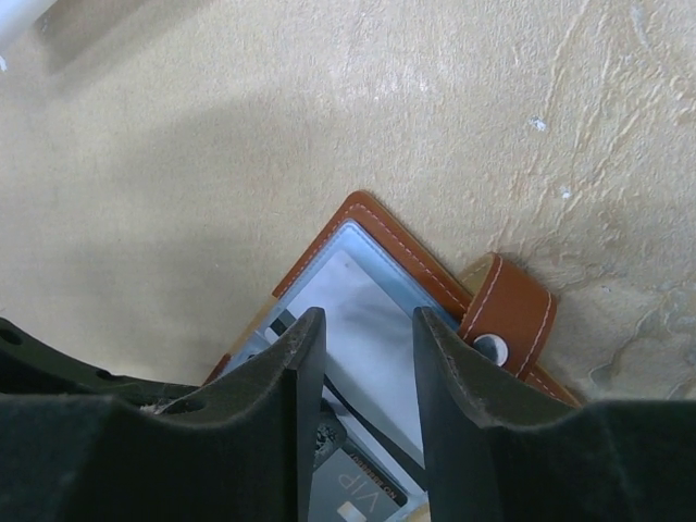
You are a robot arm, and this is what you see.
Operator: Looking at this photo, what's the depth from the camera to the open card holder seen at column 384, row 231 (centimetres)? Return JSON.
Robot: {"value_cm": 14.7}
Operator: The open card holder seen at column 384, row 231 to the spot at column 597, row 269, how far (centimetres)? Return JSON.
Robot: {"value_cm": 6.2}
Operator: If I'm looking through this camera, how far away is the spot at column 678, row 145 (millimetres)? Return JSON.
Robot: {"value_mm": 107}
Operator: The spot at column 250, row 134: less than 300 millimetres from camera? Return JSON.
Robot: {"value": true}
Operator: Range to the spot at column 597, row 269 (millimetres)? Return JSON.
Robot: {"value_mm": 125}
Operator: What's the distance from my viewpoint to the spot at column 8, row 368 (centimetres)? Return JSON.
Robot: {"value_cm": 14.8}
